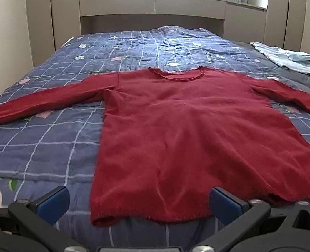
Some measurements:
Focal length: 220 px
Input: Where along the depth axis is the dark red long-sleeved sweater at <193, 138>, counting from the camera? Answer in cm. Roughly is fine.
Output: 33 cm
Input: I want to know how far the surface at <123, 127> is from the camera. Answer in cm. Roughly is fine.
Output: 37 cm
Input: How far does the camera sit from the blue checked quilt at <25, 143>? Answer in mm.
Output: 327 mm
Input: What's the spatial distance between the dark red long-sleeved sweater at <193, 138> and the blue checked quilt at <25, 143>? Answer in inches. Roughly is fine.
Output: 11 in
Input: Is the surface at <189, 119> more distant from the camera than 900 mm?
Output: nope
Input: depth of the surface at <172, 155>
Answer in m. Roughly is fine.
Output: 0.30 m
